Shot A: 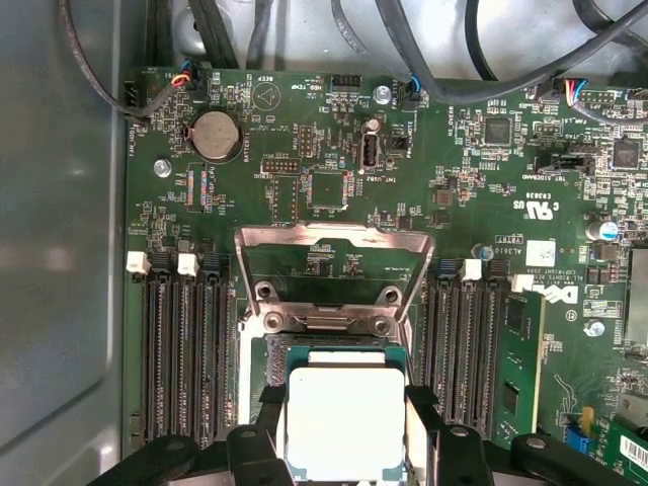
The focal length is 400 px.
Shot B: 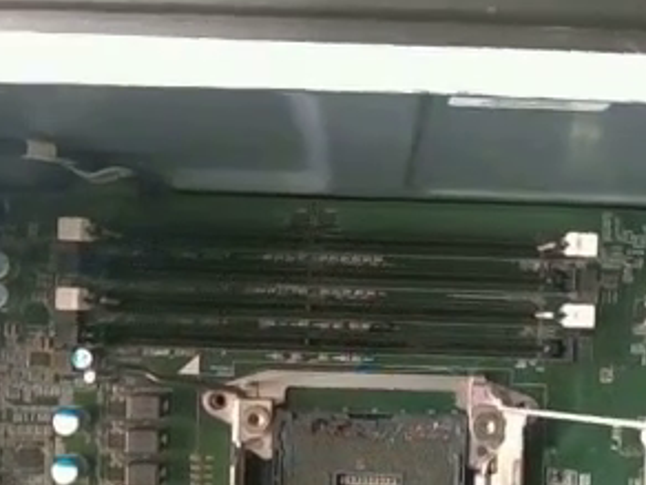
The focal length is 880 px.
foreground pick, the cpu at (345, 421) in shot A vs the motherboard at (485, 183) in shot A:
the cpu
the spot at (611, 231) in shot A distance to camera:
0.170 metres
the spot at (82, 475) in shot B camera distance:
0.269 metres
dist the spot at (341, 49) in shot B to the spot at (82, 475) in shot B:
0.190 metres
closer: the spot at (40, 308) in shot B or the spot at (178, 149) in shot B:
the spot at (178, 149) in shot B
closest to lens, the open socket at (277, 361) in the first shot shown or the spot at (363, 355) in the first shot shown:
the spot at (363, 355) in the first shot shown
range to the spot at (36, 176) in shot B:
0.260 metres
